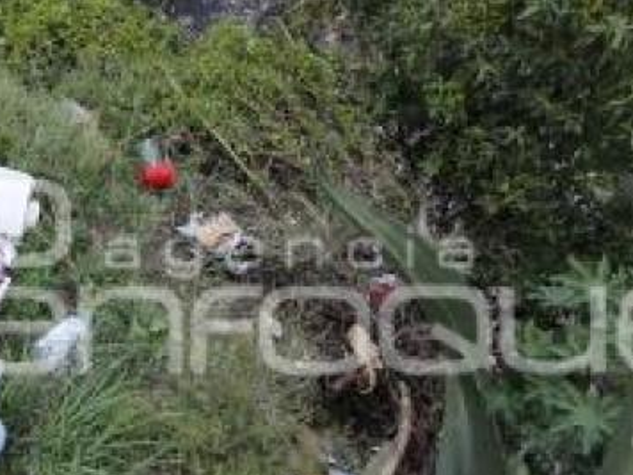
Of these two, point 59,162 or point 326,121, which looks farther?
point 326,121

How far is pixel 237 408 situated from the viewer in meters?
2.65

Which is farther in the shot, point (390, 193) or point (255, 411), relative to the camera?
point (390, 193)

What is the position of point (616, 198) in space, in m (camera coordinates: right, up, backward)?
(0.87, 0.11, -3.54)

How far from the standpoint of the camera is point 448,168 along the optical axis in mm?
3636

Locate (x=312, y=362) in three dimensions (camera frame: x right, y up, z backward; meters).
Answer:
(-0.01, -0.31, -2.92)

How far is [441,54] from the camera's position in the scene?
138 inches

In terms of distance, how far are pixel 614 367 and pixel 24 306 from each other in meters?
1.37

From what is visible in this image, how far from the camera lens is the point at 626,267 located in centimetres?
345

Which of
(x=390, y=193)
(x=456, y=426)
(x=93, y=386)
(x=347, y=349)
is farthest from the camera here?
(x=390, y=193)

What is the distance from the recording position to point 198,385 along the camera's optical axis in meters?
2.69

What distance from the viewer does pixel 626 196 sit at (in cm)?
354

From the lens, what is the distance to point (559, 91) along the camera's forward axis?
3.39 m

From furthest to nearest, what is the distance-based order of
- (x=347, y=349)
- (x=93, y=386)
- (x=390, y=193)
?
(x=390, y=193) > (x=347, y=349) > (x=93, y=386)

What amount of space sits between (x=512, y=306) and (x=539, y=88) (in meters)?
0.62

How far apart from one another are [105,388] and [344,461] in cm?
62

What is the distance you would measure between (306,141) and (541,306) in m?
0.84

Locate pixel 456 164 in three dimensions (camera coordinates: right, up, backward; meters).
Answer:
(0.42, 0.22, -3.61)

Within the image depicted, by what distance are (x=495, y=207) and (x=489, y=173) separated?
134 mm

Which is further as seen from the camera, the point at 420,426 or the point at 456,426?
the point at 420,426

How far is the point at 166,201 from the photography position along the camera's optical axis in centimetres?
322

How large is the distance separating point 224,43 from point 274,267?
0.92 meters

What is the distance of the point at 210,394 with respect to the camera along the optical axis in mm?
2664
